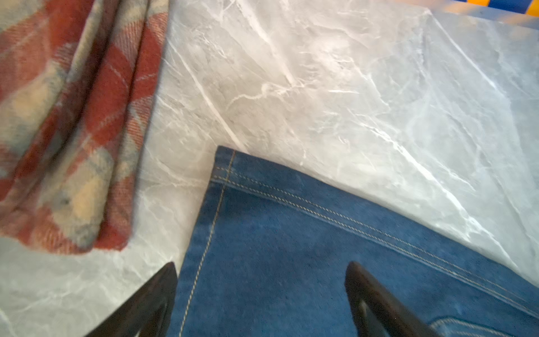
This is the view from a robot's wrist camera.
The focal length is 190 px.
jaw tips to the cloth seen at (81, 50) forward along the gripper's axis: 6.7 centimeters
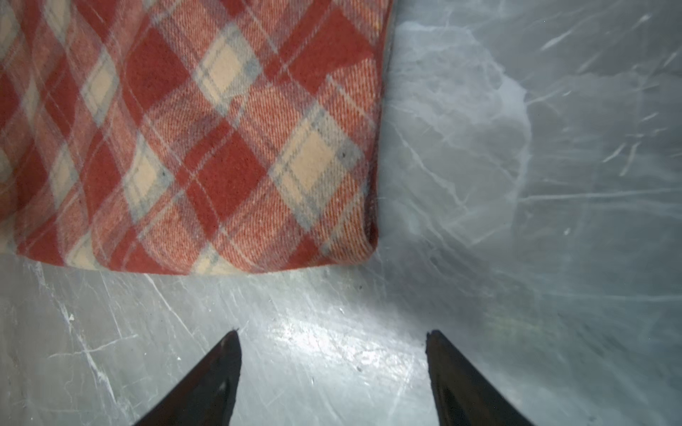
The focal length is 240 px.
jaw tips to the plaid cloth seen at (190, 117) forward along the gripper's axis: 9.8 centimeters
